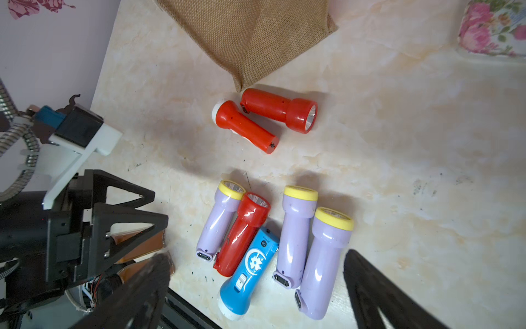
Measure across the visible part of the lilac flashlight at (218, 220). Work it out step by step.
True span ≈ 3.5 cm
Opposite edges: (209, 216), (228, 225)
Span in the image = sqrt((228 - 209)^2 + (225 - 216)^2) = 21 px
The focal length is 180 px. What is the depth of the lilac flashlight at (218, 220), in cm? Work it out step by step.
Distance = focal length * true span / span in the image = 180 * 3.5 / 21 = 30.0 cm
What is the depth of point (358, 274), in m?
0.084
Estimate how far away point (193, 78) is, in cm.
40.8
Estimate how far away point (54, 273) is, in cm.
17.0
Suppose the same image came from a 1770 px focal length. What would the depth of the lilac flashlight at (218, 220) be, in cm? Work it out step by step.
Distance = focal length * true span / span in the image = 1770 * 3.5 / 21 = 295.0 cm
